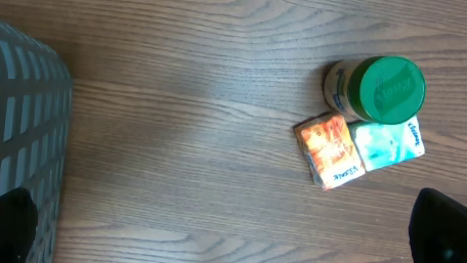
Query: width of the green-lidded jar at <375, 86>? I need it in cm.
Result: 6.1 centimetres, roughly.
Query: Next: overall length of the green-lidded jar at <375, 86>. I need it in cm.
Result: Roughly 9.8 centimetres at its longest.
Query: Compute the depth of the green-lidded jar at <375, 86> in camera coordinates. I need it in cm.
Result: It's roughly 30.9 centimetres from the lens.
